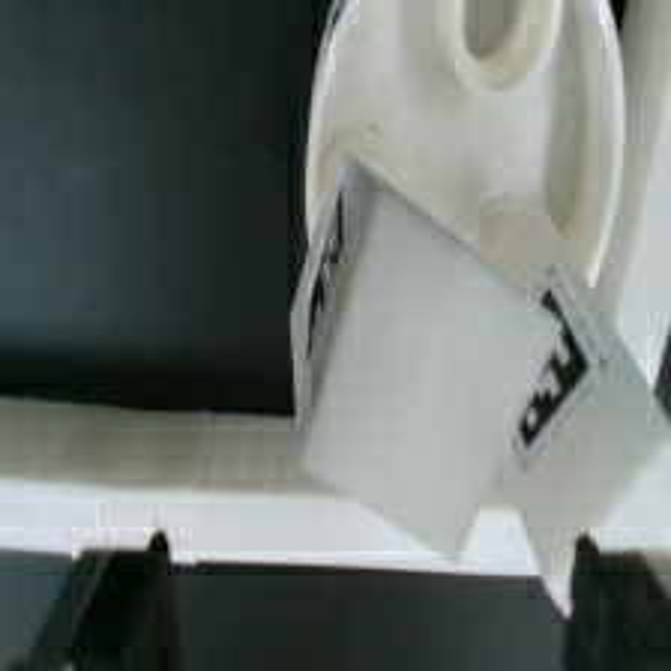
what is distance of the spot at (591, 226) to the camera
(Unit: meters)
0.169 m, roughly.
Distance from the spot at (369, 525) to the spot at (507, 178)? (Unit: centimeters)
That's roughly 9.4 cm.
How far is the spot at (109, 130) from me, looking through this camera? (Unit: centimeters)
It's 17.8 cm away.
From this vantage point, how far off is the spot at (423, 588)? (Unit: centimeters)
Approximately 24.5 cm.
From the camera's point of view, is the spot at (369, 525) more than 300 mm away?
No.
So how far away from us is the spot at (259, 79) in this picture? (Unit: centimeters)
Roughly 17.4 cm from the viewpoint.
